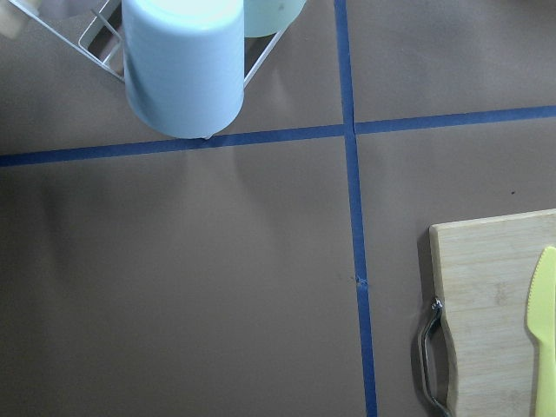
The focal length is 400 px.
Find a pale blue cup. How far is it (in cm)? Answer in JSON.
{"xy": [184, 47], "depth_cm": 19.3}
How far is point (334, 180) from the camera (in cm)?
34.7
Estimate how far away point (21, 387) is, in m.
0.356
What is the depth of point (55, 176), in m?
0.348
